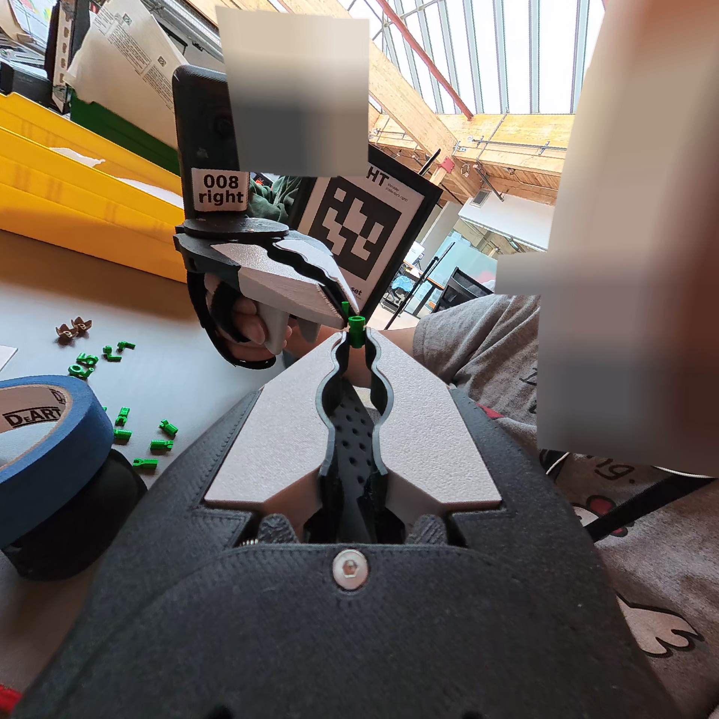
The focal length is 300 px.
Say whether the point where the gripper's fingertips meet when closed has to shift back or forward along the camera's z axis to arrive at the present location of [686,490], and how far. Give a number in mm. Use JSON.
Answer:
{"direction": "forward", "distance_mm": 70}

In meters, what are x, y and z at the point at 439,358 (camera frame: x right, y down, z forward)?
(0.110, -0.001, 0.417)

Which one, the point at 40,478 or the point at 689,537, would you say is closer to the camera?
the point at 40,478

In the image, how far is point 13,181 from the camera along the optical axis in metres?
0.299

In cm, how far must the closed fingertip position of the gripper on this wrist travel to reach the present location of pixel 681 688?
32.8

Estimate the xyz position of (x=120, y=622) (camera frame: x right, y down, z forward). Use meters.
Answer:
(-0.038, 0.042, 0.048)

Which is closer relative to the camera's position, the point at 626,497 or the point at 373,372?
the point at 373,372

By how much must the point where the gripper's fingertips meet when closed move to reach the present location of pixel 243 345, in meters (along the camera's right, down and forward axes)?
(-0.090, 0.003, 0.081)

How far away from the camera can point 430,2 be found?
15.905ft

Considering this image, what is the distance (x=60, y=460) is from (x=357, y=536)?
191 millimetres

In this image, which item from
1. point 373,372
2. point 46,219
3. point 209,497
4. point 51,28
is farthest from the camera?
point 51,28

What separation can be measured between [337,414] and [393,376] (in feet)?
0.833

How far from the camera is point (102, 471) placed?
0.149 metres

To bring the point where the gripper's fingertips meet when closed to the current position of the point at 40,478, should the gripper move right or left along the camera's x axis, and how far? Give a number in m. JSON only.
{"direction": "left", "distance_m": 0.124}

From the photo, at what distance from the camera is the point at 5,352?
218 millimetres

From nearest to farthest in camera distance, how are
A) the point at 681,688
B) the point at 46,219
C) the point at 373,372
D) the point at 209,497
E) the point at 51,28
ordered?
1. the point at 209,497
2. the point at 373,372
3. the point at 681,688
4. the point at 46,219
5. the point at 51,28

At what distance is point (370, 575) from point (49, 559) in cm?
16.5

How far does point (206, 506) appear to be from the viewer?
64mm

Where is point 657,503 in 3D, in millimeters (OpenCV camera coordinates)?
(229, 111, 232)

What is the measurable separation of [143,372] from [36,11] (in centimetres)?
124.4

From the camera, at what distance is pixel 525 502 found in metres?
0.064

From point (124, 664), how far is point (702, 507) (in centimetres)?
34.5

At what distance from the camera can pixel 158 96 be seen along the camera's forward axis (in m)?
0.559

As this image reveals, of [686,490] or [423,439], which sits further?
[686,490]

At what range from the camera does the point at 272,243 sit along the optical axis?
19.5 centimetres

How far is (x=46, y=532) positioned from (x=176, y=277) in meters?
0.378

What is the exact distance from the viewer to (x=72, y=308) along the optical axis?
0.942 feet
